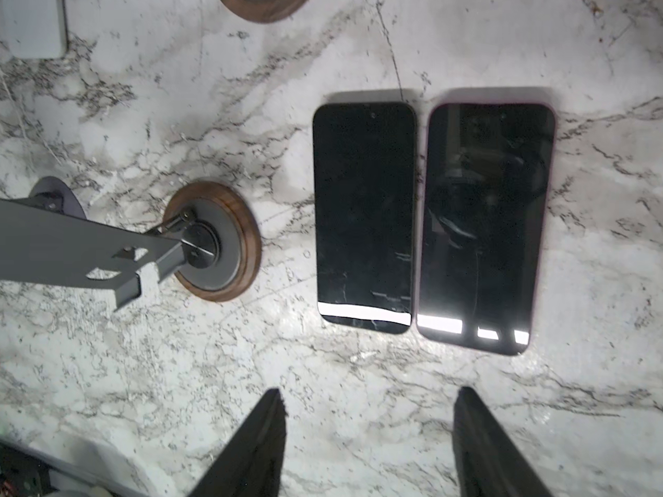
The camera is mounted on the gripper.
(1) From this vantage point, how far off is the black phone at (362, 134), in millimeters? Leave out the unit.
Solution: 231
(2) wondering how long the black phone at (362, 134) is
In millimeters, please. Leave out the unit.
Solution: 146
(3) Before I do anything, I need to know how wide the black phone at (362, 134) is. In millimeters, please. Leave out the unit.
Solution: 71
